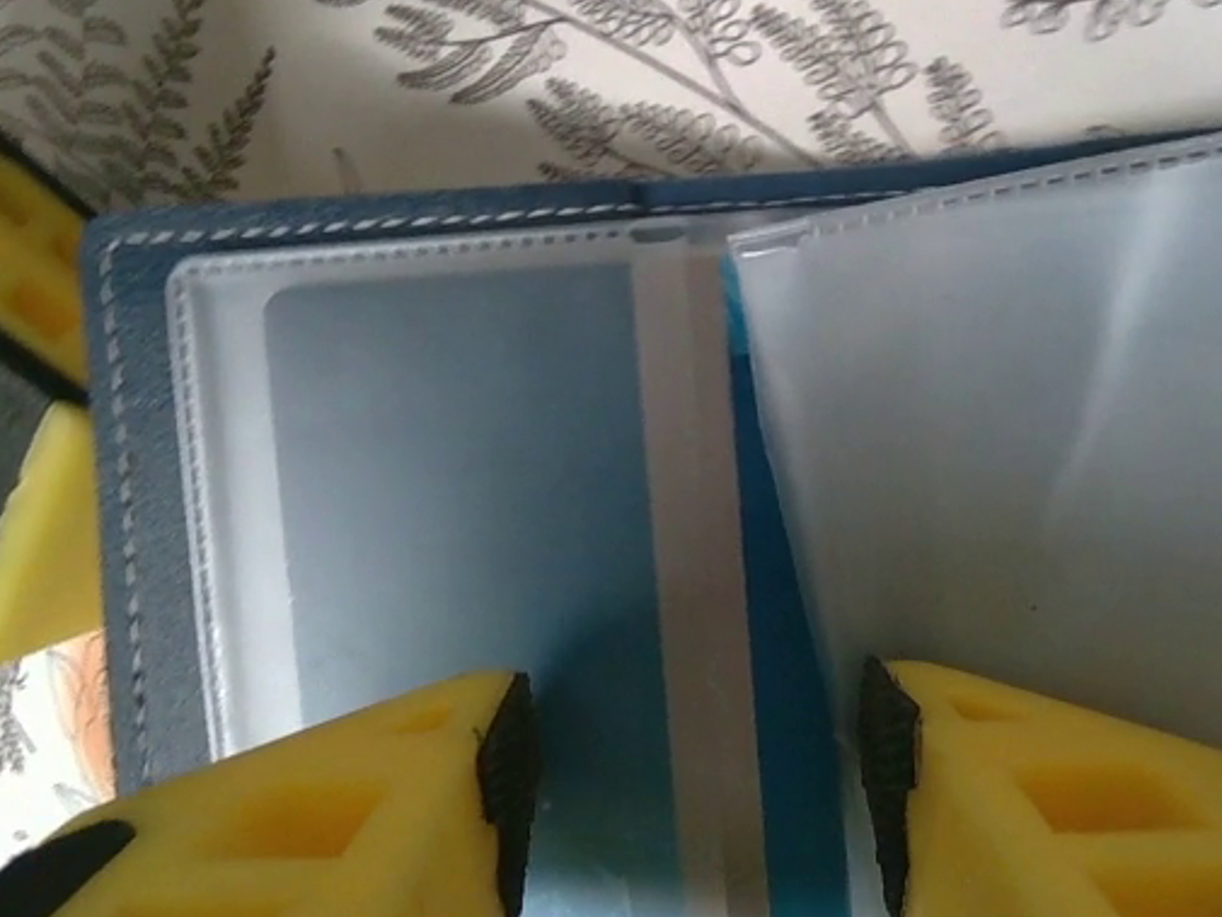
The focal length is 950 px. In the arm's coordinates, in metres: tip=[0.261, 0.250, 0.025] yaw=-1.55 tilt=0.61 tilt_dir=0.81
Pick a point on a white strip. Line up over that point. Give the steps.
White strip: pixel (686, 473)
Spot straight below the gripper: (700, 708)
Gap right in the picture ~ -0.001 m
Gap up in the picture ~ 0.023 m
Picture right, in the arm's axes = (cos(yaw), sin(yaw)) = (cos(-1.55), sin(-1.55)) = (0.021, -1.000)
Picture up, in the arm's axes = (-sin(yaw), cos(yaw)) = (1.000, 0.021)
Move = gap right * picture right + gap up * picture up = -0.001 * (0.021, -1.000) + 0.023 * (1.000, 0.021) = (0.023, 0.001) m
New position = tip + move = (0.261, 0.250) + (0.023, 0.001) = (0.284, 0.251) m
Length of the move = sqrt(0.023**2 + 0.001**2) = 0.023 m
Lined up before the move (within 0.02 m)? 0.023 >= 0.02, so no
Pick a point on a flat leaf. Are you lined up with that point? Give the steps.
Flat leaf: pixel (233, 497)
Spot straight below the gripper: (700, 708)
Gap right in the picture ~ -0.046 m
Gap up in the picture ~ 0.021 m
Picture right, in the arm's axes = (cos(yaw), sin(yaw)) = (cos(-1.55), sin(-1.55)) = (0.021, -1.000)
Picture up, in the arm's axes = (-sin(yaw), cos(yaw)) = (1.000, 0.021)
Move = gap right * picture right + gap up * picture up = -0.046 * (0.021, -1.000) + 0.021 * (1.000, 0.021) = (0.020, 0.046) m
New position = tip + move = (0.261, 0.250) + (0.020, 0.046) = (0.281, 0.296) m
Length of the move = sqrt(0.020**2 + 0.046**2) = 0.050 m
Lined up (within 0.02 m)? 0.050 >= 0.02, so no
